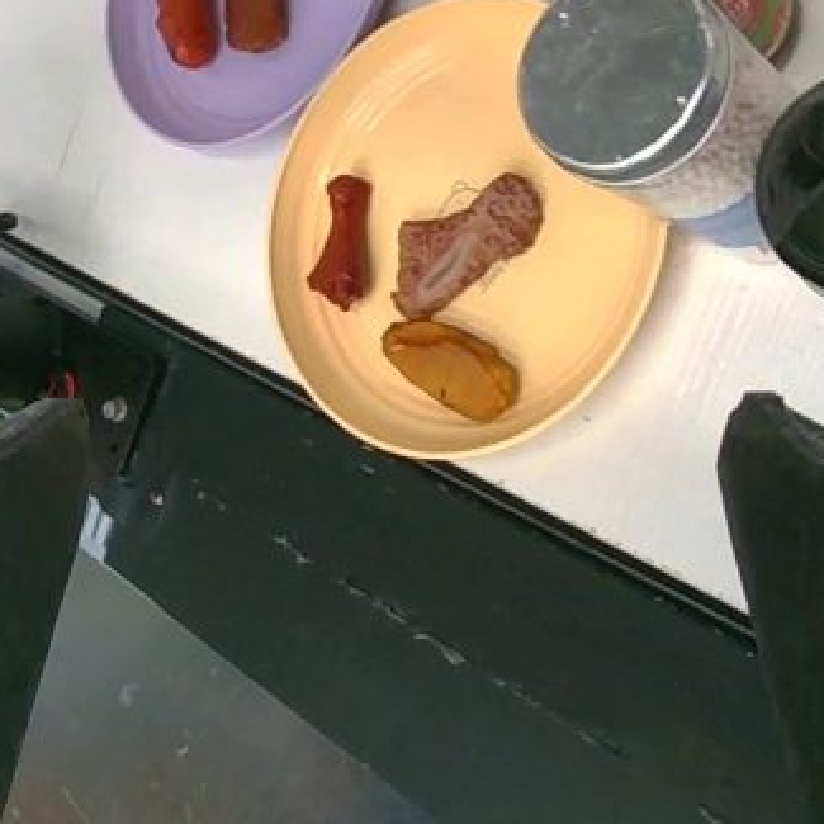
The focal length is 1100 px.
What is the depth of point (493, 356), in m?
0.453
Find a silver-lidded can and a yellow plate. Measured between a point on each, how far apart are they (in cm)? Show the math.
Silver-lidded can: pixel (652, 97), depth: about 28.3 cm
Yellow plate: pixel (414, 122), depth: about 50.5 cm
Difference in the image plane: about 6.7 cm
Depth difference = 50.5 - 28.3 = 22.2 cm
Distance = sqrt(difference in the image plane^2 + depth difference^2) = sqrt(6.7^2 + 22.2^2) = 23.2 cm
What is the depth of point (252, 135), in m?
0.539
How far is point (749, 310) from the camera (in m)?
0.410
